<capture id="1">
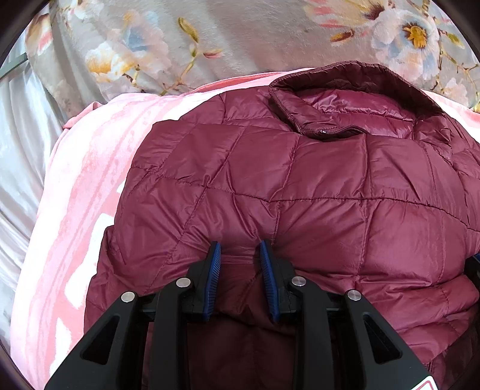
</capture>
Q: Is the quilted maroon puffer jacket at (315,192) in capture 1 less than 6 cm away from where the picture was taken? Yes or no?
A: no
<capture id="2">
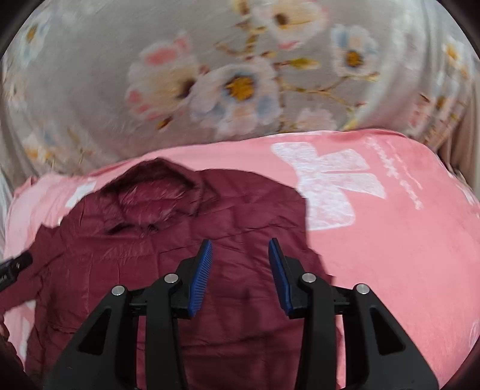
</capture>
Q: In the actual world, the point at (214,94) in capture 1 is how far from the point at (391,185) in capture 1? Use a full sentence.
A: Taking depth into account, the point at (214,94) in capture 1 and the point at (391,185) in capture 1 are 31.9 cm apart.
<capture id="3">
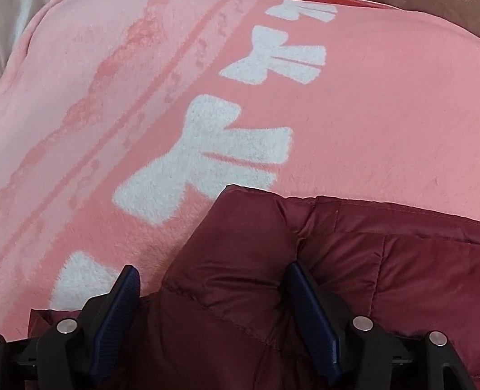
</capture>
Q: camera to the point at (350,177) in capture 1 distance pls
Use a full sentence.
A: The point at (350,177) in capture 1 is at a depth of 11.2 cm.
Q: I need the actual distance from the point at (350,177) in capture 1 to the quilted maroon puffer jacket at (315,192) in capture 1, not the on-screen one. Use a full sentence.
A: A string stretched from the point at (350,177) in capture 1 to the quilted maroon puffer jacket at (315,192) in capture 1 would measure 2.8 cm.
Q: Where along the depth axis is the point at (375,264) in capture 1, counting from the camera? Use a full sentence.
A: The depth at the point at (375,264) in capture 1 is 7.9 cm.
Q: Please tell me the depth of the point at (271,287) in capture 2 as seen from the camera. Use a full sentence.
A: The photo places the point at (271,287) in capture 2 at a depth of 19.0 cm.
